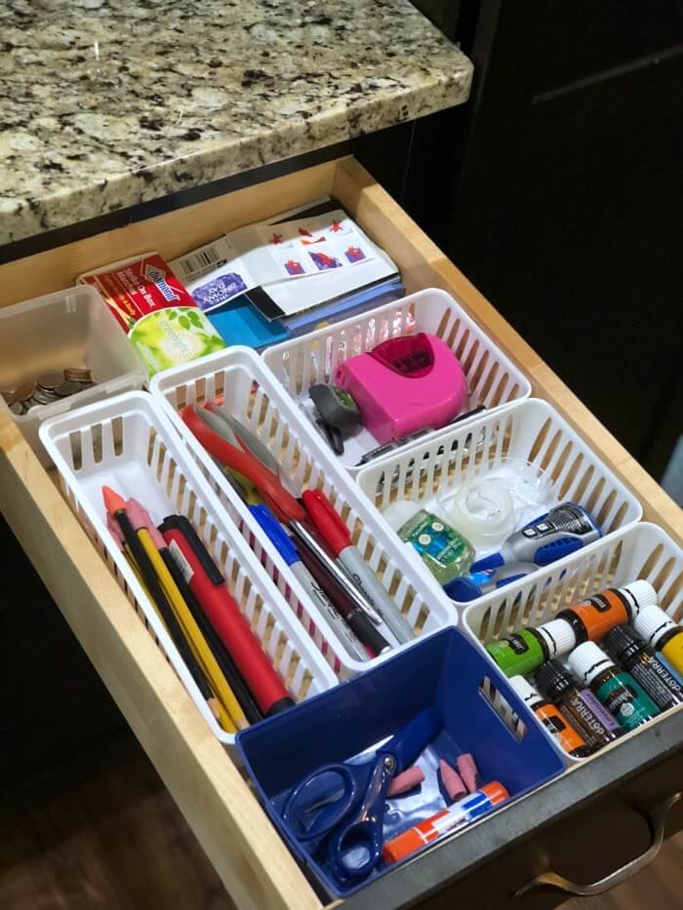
Q: I'm wondering whether the yellow pencil at (191,630) is less wide than 20 mm.
A: Yes
Q: Tell me how wide the blue plastic bin at (382,716) is. Answer in a sentence.
A: My estimate is 176 mm.
Q: Does a 200 mm opening suffice to grasp the small white container at (163,492) across its width?
A: Yes
Q: The small white container at (163,492) — real length? Answer in a sentence.
A: My estimate is 244 mm.
Q: To grasp the red pen at (225,614), what opening width is needed? Tell me briefly.
A: Somewhere near 19 mm.
